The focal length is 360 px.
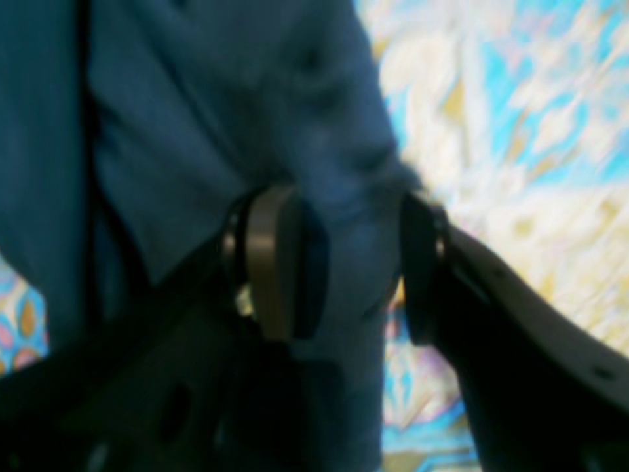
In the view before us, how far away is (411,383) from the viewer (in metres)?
0.14

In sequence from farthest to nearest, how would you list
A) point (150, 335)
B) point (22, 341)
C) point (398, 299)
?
point (22, 341) → point (398, 299) → point (150, 335)

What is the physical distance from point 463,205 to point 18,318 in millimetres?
223

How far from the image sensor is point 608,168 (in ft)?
0.45

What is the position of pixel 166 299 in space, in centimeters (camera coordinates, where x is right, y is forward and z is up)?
(-3.0, 7.5, -1.3)

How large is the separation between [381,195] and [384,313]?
45mm

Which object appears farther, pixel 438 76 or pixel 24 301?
pixel 24 301

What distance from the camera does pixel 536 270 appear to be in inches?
5.47

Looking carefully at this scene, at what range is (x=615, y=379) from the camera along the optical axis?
4.8 cm

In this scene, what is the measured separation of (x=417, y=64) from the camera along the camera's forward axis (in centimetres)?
15.8

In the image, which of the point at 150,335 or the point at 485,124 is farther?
the point at 485,124

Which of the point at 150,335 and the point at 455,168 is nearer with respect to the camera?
the point at 150,335

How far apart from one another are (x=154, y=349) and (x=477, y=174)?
13.6cm

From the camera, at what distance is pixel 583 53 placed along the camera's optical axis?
5.60 inches

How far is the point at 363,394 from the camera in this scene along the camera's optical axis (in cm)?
13.4

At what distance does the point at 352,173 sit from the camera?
0.14 metres

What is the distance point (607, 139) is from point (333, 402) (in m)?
0.15

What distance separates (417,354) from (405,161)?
7.9 cm

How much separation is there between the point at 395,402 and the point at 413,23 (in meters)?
0.17

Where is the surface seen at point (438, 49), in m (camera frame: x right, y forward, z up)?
(0.056, 0.156, 0.083)

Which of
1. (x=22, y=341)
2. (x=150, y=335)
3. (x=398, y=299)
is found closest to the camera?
(x=150, y=335)

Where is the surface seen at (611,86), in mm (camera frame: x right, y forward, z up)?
(124, 139, 62)

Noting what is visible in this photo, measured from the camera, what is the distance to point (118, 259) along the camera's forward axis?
158 mm
